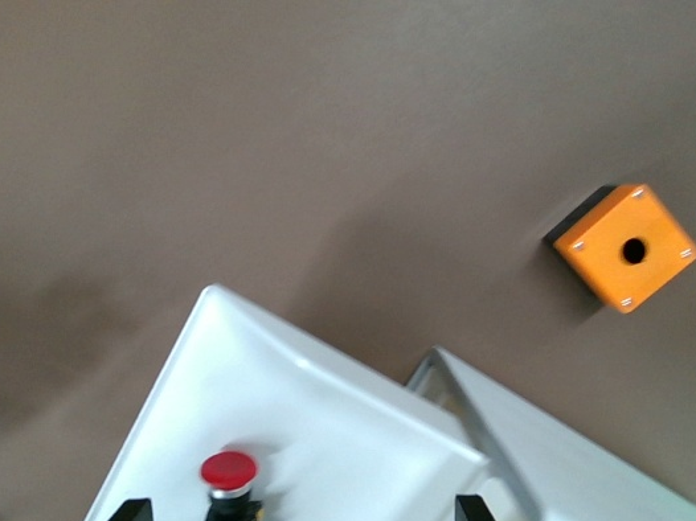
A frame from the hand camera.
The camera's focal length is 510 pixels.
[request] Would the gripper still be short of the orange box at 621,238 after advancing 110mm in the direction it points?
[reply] Yes.
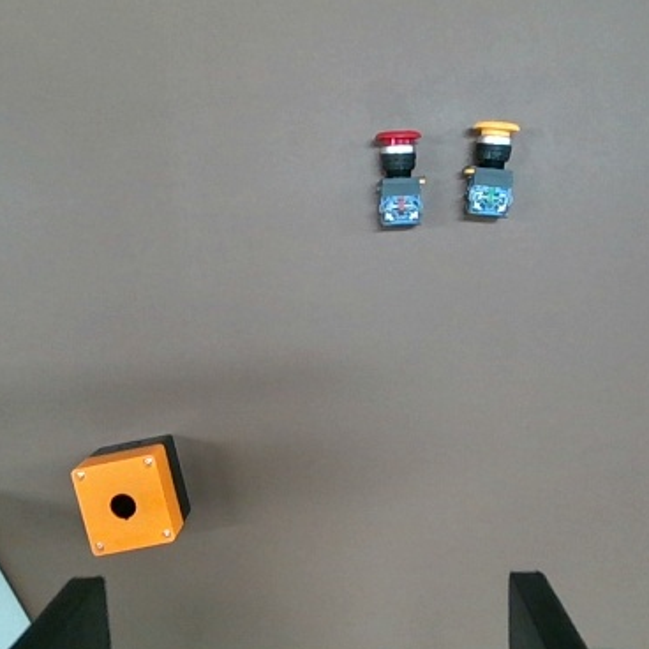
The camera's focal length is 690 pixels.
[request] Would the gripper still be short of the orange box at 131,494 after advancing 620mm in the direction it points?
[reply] No.
